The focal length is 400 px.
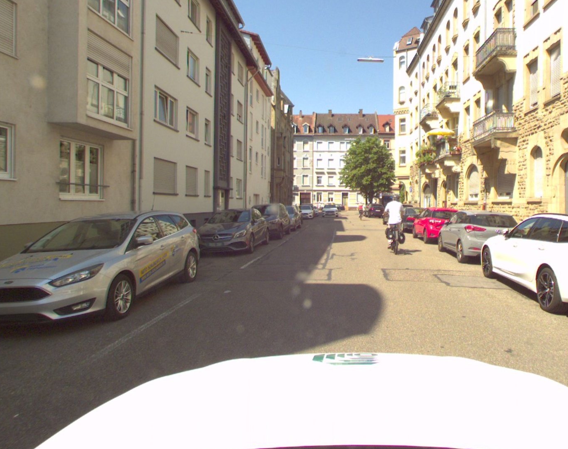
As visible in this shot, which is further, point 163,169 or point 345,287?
point 163,169

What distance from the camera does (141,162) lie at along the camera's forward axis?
15.4 m

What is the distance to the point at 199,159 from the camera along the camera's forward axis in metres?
21.4

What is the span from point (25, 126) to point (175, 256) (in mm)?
5610

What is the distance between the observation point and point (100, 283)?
18.3 feet

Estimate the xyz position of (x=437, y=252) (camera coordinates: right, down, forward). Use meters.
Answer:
(5.02, 0.93, 12.54)

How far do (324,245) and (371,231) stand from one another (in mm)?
7989

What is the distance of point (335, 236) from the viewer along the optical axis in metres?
18.4

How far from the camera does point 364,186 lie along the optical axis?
56472mm

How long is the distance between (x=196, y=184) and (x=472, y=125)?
15704 mm

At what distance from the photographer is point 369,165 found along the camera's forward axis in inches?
2071

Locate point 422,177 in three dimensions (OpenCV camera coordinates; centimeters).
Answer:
(1284, -424, 3519)

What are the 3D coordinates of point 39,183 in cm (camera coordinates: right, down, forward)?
(-590, -102, 1080)

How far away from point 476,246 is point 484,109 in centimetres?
1307

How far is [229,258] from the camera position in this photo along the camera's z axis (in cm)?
1247

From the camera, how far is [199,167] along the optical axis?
70.3 feet

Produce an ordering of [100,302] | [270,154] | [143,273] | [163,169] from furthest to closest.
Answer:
[270,154] → [163,169] → [143,273] → [100,302]

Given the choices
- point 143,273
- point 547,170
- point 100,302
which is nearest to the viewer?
point 100,302

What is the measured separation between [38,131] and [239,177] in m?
19.4

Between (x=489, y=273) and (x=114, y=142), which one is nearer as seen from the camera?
(x=489, y=273)

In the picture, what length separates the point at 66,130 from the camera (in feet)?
38.1

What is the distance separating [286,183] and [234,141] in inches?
1121

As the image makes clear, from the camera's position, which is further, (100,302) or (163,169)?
(163,169)
